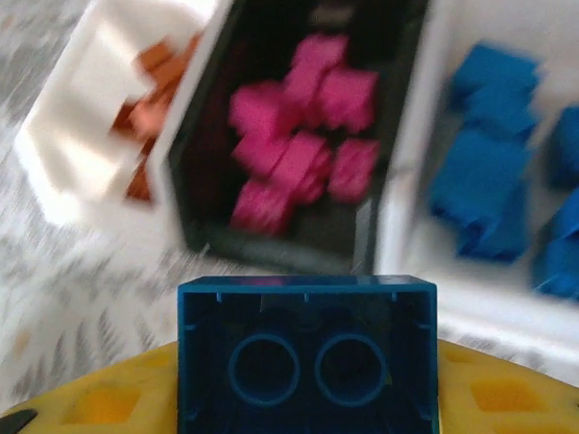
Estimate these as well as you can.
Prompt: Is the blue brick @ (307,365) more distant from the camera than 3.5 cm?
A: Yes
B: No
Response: A

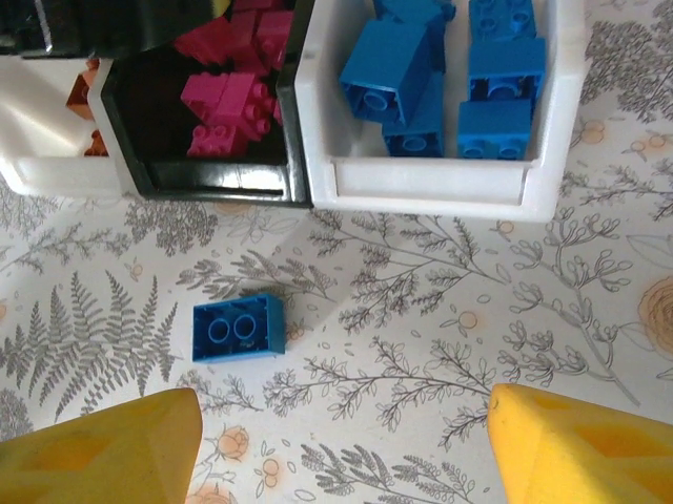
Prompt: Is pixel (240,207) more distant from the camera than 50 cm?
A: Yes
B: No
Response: B

